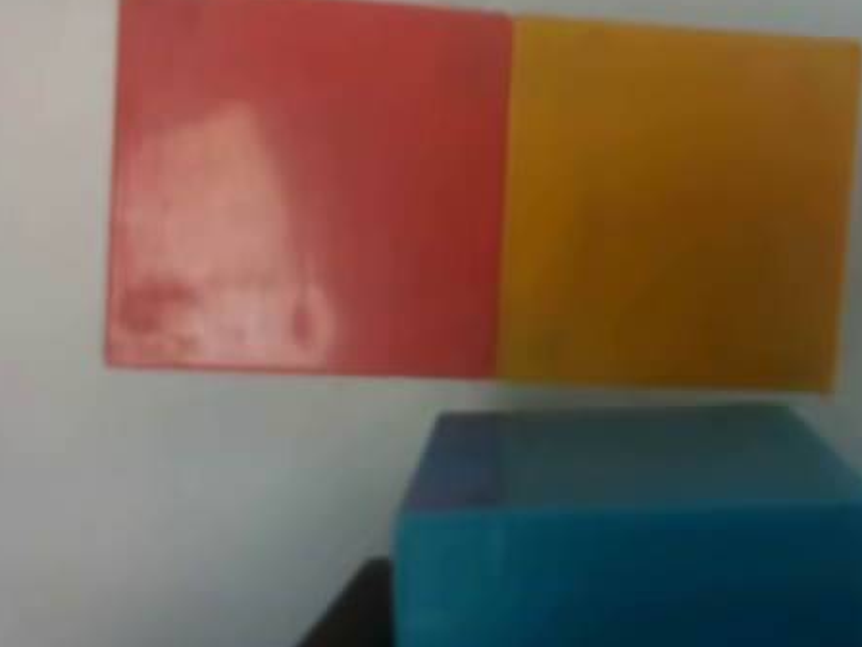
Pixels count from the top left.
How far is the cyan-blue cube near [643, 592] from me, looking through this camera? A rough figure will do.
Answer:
about 10 centimetres
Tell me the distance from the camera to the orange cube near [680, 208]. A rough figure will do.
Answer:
about 13 centimetres
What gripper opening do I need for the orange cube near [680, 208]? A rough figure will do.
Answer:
about 4 centimetres
